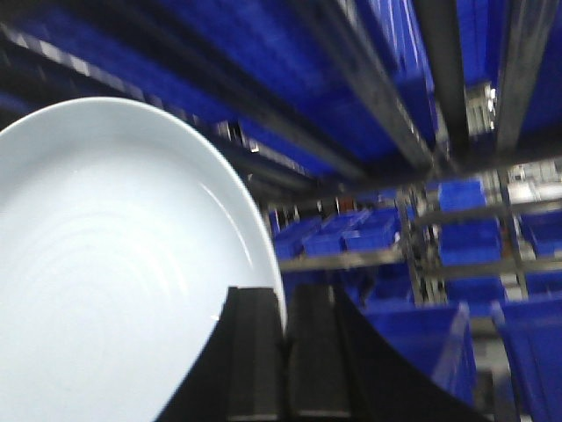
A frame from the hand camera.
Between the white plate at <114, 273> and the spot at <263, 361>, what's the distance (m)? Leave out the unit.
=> 0.113
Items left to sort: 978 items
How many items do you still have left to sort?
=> There are 978 items left to sort.
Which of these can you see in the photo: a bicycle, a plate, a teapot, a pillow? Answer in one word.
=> Plate
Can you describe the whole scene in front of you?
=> A round white object like a plate is close to the camera on the left, next to dark gripper parts at the bottom. Behind it, tall racks hold rows of blue containers, with long dark beams running overhead. The background is blurry.
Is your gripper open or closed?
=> It looks closed.
